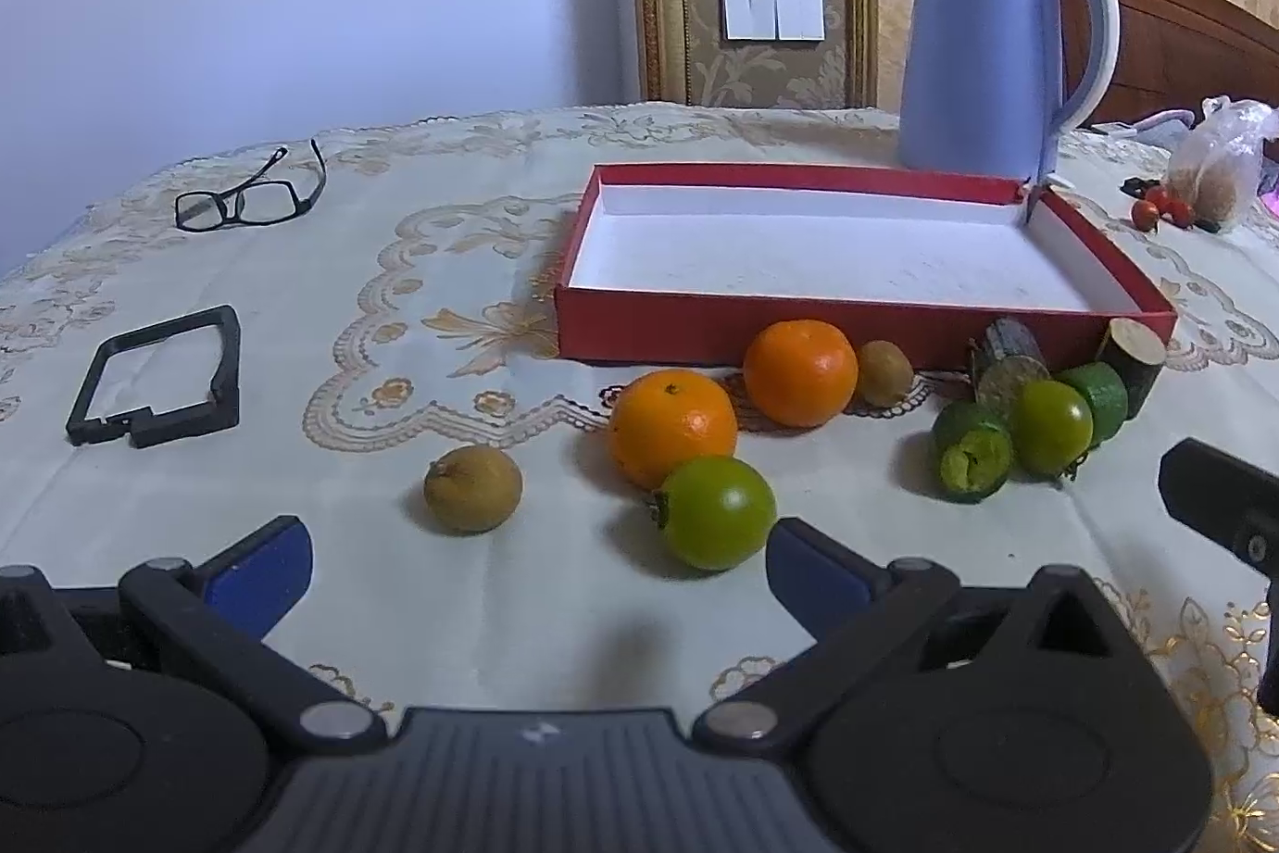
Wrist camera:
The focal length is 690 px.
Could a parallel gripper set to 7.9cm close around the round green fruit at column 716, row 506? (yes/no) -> Yes.
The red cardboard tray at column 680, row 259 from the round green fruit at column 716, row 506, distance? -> Approximately 21.5cm.
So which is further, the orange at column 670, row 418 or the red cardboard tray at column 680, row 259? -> The red cardboard tray.
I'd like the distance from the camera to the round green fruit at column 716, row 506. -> Approximately 18.3cm.
